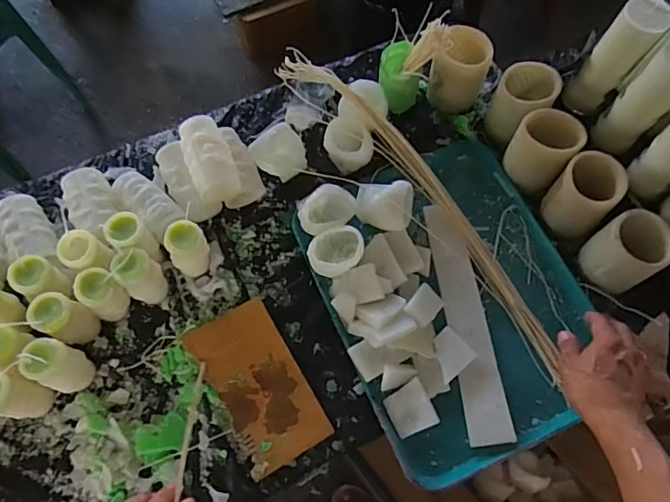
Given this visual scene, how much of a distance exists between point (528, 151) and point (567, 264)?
0.196 meters

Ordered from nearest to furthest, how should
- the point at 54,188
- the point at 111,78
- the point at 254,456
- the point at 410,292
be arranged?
the point at 254,456
the point at 410,292
the point at 54,188
the point at 111,78

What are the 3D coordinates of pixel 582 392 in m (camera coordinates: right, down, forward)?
(0.257, 0.146, 0.524)

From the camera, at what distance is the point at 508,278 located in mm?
762

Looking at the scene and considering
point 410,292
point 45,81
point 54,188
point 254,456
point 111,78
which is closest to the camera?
point 254,456

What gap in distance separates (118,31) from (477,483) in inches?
82.09

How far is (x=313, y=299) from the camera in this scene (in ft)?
2.536

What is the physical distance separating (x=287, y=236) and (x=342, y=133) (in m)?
0.186

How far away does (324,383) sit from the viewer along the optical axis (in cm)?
71.4

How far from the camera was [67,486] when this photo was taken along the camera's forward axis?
0.662 metres

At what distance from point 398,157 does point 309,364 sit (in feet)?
1.155

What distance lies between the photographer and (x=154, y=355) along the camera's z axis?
73.6cm

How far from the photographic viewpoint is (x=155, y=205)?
75.4 centimetres

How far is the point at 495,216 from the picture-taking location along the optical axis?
812mm

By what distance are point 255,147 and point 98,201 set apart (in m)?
0.251

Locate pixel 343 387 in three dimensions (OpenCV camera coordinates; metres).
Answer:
(0.012, 0.192, 0.713)

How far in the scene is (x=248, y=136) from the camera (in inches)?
34.80

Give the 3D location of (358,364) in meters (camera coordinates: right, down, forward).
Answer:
(0.032, 0.156, 0.693)

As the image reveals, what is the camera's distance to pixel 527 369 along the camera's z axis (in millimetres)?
715

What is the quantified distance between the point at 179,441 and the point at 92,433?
0.122m

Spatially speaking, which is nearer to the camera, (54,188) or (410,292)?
(410,292)

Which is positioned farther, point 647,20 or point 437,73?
point 437,73

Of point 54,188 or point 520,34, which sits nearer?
point 54,188
